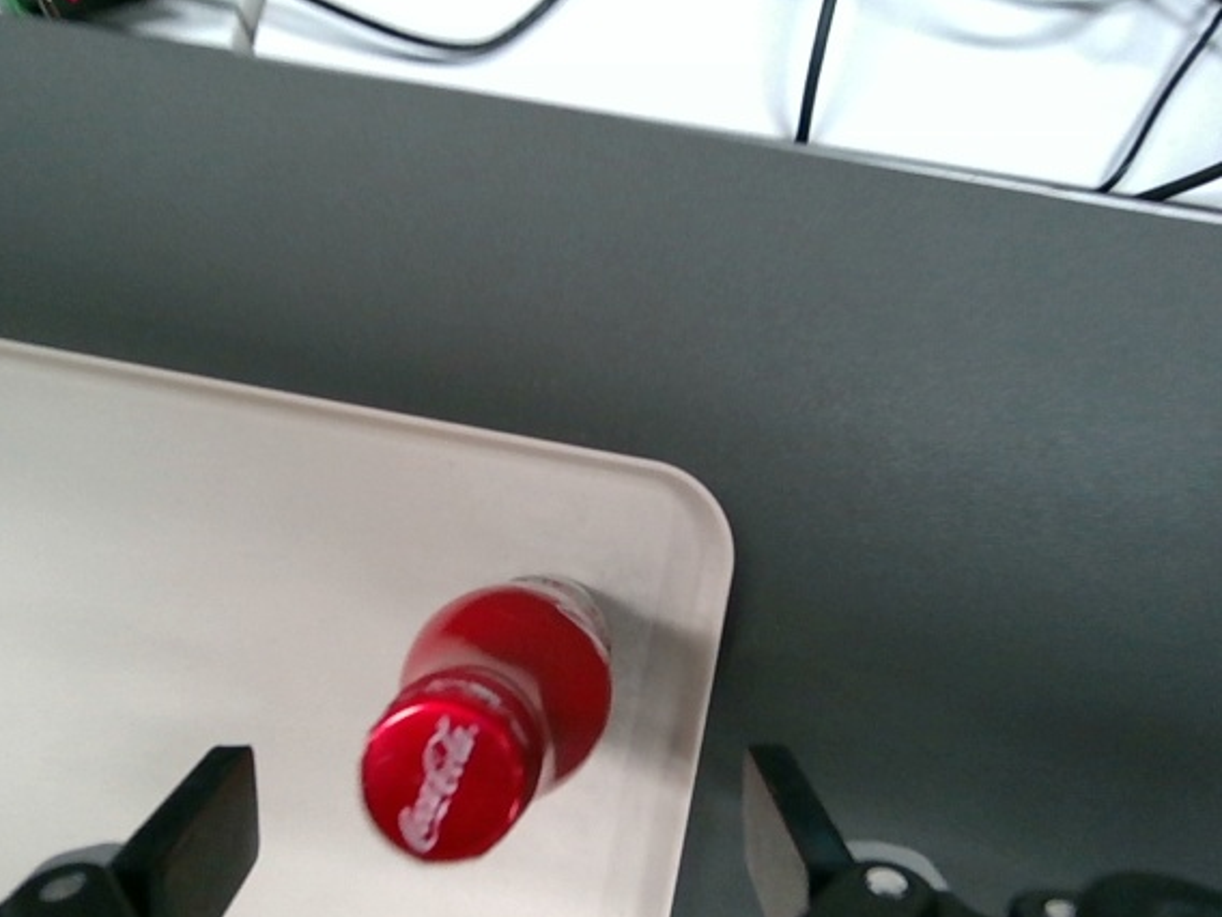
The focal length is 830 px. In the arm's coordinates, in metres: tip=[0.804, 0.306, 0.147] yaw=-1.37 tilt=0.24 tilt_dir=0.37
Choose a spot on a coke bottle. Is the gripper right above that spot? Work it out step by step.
Coke bottle: at (491, 713)
Where the gripper would land: (492, 761)
Gap right in the image ~ 0.004 m
Gap up in the image ~ 0.013 m
Image right, in the arm's axes = (cos(yaw), sin(yaw)) = (cos(-1.37), sin(-1.37)) = (0.199, -0.980)
Image up, in the arm's axes = (-sin(yaw), cos(yaw)) = (0.980, 0.199)
Move = gap right * image right + gap up * image up = 0.004 * (0.199, -0.980) + 0.013 * (0.980, 0.199) = (0.014, -0.001) m
Goal = tip + move = (0.804, 0.306) + (0.014, -0.001) = (0.818, 0.305) m
Length of the move = sqrt(0.014**2 + (-0.001)**2) = 0.014 m
Lined up (within 0.02 m)? 0.014 < 0.02, so yes
